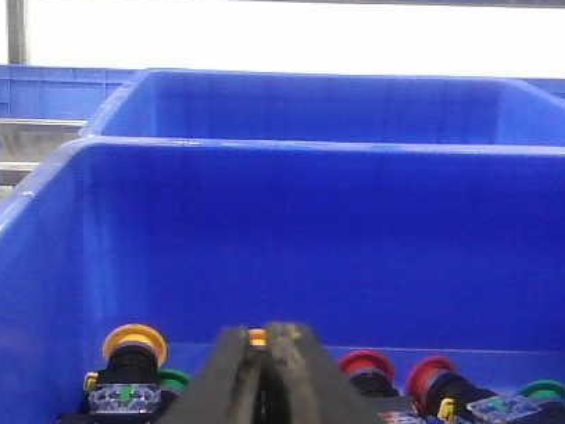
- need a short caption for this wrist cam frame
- Gripper over colorful parts in a blue bin
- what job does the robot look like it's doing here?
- Picking parts from a bin
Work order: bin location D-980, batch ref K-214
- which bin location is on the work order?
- D-980
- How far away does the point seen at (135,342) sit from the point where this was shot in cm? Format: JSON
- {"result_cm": 40.7}
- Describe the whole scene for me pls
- A blurry dark gripper is in the foreground, inside or over a blue plastic bin. Along the bottom are several black cylindrical parts with orange, red and green round flanges, some with clear blocks attached. Another blue bin sits behind, with a bright white area at the top.
